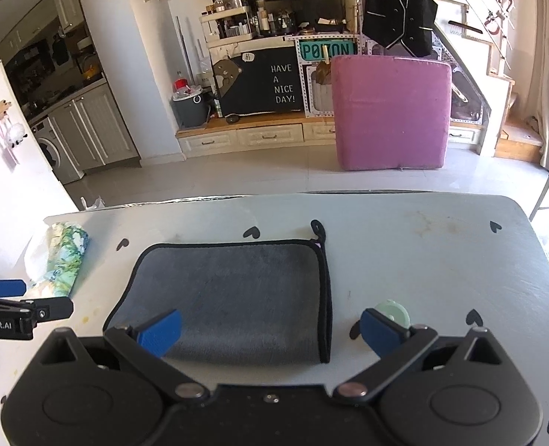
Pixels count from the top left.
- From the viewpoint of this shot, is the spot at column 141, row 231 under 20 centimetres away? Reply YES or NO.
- NO
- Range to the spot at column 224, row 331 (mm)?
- 305 millimetres
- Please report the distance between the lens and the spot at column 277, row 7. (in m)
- 1.446 metres
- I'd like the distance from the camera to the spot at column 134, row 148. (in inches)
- 84.4 inches
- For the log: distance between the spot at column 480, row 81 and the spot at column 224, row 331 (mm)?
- 2129 millimetres
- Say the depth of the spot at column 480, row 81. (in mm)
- 1329 millimetres
